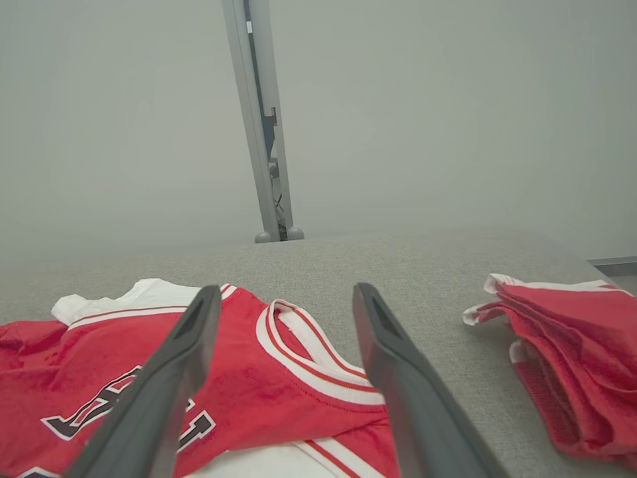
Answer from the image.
Give the depth of the surface at (x=458, y=184) relative to the camera. In centimeters, please.
75.4 cm
What distance separates the surface at (x=277, y=384) from the camera? In centimeters, please.
19.9 cm
For this image, determine the depth of the surface at (x=155, y=324). In centimeters, please.
24.2 cm
am i right that the surface at (x=382, y=277) is further from camera than the surface at (x=160, y=453)
Yes
